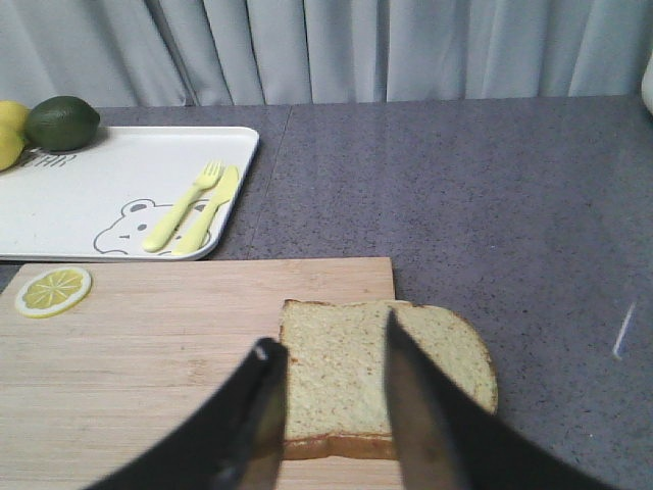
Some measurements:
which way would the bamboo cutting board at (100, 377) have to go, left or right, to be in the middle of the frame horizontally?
right
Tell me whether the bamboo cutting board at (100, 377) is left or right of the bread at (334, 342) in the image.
left
